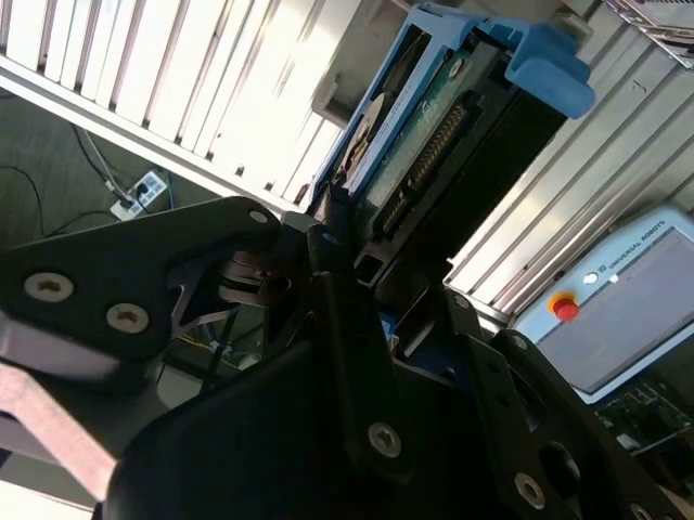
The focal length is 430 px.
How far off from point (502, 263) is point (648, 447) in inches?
78.88

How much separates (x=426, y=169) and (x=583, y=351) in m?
0.632

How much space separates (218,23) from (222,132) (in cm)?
11.6

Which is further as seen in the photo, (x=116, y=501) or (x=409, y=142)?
(x=409, y=142)

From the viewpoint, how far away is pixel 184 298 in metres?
0.094

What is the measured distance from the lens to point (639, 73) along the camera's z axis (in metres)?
0.458

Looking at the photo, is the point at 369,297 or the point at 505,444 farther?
the point at 369,297

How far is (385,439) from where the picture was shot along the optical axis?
66 millimetres

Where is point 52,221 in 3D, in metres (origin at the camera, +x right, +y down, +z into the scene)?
(-1.047, -0.131, 1.525)

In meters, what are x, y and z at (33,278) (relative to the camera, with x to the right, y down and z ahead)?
(-0.049, 0.003, 0.066)

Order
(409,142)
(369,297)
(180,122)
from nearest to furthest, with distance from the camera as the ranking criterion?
(369,297)
(409,142)
(180,122)

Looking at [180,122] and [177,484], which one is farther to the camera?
[180,122]

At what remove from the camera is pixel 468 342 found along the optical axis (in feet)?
0.332

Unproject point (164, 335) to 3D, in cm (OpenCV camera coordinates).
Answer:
(-2.9, 1.3, 6.9)

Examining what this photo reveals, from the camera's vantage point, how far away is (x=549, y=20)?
1.395 feet

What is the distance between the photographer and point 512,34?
0.341 feet

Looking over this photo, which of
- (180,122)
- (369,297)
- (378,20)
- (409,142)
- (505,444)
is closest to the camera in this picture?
(505,444)

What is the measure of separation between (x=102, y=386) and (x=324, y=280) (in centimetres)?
4.7

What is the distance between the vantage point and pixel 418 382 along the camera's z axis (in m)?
0.090

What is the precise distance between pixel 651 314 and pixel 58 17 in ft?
2.657

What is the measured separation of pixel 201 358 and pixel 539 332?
143.6 centimetres

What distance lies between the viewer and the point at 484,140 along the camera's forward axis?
0.107 m

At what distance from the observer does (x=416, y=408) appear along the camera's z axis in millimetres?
83
